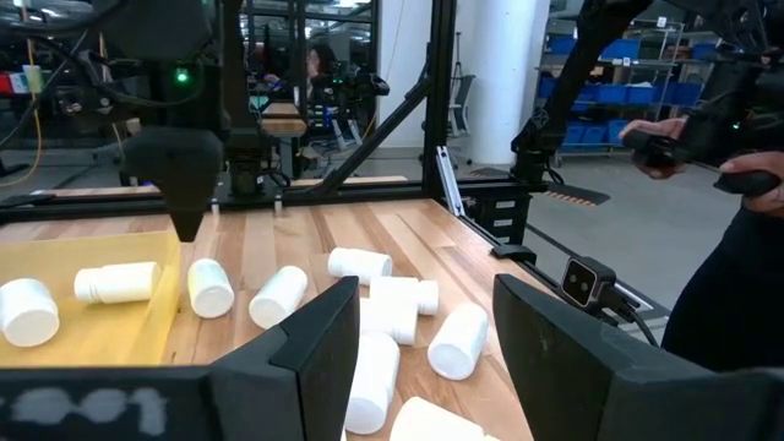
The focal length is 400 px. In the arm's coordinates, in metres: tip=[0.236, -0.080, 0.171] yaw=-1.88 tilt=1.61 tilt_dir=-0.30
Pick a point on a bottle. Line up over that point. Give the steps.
Bottle: pixel (113, 283)
Going straight down, the gripper lands: below the picture
Error right in the picture ≈ -0.292 m
Error up in the picture ≈ 0.260 m
Picture right, in the arm's axes = (cos(yaw), sin(yaw)) = (cos(-1.88), sin(-1.88)) = (-0.304, -0.953)
Picture up, in the arm's axes = (-sin(yaw), cos(yaw)) = (0.953, -0.304)
Move = error right · picture right + error up · picture up = -0.292 · (-0.304, -0.953) + 0.260 · (0.953, -0.304) = (0.337, 0.199) m
Goal = tip + move = (0.236, -0.080) + (0.337, 0.199) = (0.573, 0.119) m
Distance to move = √(0.337² + 0.199²) = 0.391 m
Lined up already (within 0.02 m)? 0.391 ≥ 0.02, so no
